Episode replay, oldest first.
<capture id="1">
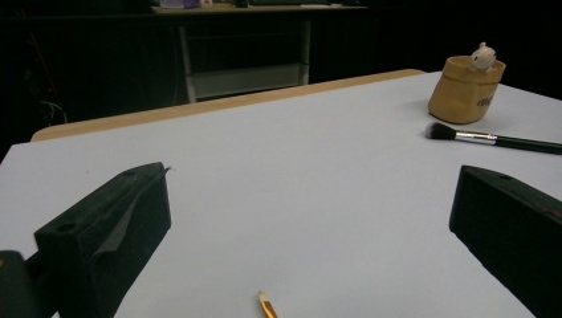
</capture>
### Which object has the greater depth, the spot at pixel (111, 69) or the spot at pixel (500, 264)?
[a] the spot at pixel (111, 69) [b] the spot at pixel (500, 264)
a

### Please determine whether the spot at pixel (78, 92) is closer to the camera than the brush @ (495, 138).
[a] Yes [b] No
b

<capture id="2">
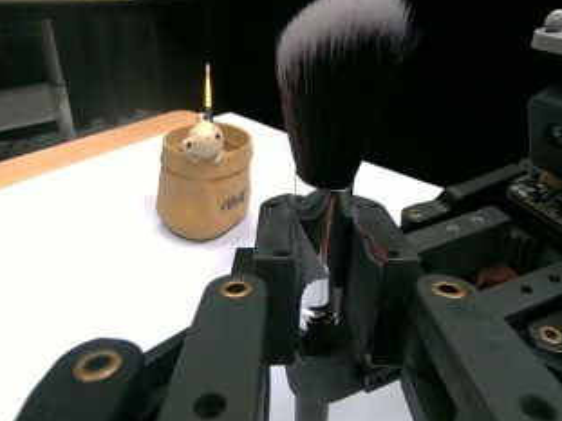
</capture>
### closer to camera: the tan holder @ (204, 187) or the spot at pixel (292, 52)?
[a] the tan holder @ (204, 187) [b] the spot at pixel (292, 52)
b

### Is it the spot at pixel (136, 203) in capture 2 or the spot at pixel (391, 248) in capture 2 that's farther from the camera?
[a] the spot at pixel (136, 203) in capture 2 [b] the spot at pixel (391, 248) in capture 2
a

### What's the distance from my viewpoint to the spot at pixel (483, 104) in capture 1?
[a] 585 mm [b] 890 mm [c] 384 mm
c

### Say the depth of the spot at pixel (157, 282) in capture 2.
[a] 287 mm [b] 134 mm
a

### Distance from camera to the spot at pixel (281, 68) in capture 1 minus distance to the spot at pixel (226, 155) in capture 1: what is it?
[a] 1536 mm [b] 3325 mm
a

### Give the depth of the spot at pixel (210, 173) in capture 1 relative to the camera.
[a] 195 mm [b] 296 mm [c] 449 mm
b

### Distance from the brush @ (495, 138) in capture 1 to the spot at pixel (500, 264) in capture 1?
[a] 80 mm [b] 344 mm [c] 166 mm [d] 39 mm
b

